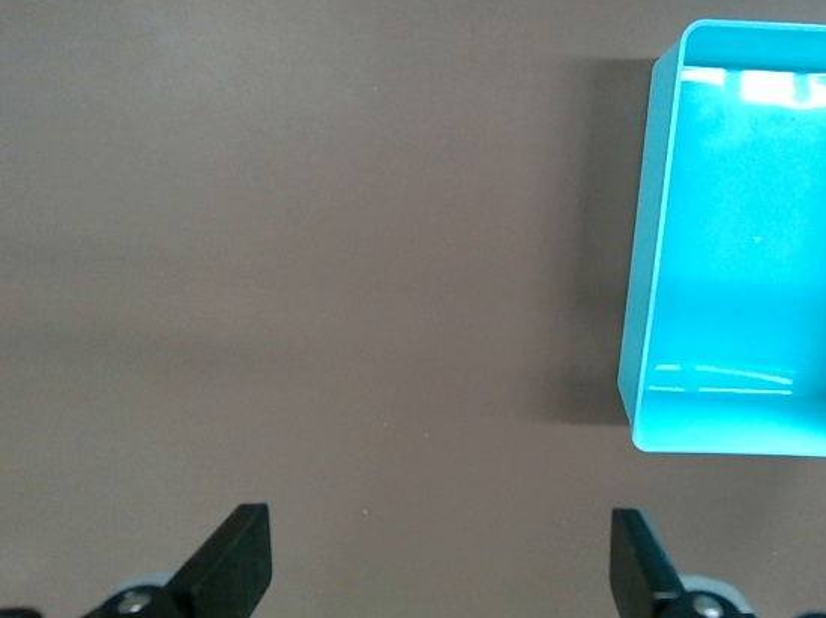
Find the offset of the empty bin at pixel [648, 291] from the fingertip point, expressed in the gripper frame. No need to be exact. right by 14 cm, up by 4 cm and forward by 28 cm
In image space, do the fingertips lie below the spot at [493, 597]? no
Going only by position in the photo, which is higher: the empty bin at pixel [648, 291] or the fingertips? the empty bin at pixel [648, 291]
